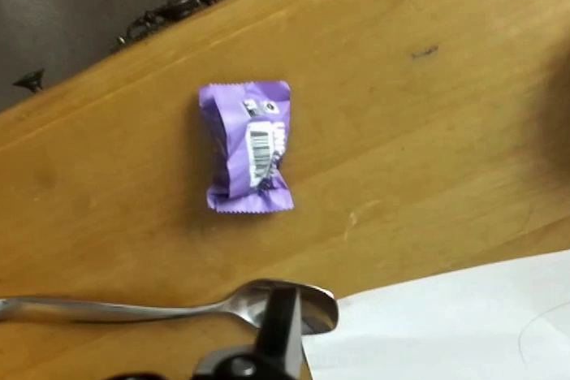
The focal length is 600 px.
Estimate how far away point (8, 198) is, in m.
0.326
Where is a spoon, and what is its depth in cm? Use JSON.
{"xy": [39, 309], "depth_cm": 35.0}
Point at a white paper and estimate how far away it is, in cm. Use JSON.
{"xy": [468, 351], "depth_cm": 40.5}
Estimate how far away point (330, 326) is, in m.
0.355
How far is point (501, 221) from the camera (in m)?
0.361
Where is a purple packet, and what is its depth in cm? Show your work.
Pixel: (244, 108)
Edges: (244, 83), (247, 212)
Size in pixels = √((247 − 244)² + (212 − 83)²) = 129 px
Real size ≈ 6.7 cm
Distance = focal length × real size ÷ size in pixels = 600 × 6.7 ÷ 129 = 31.2 cm
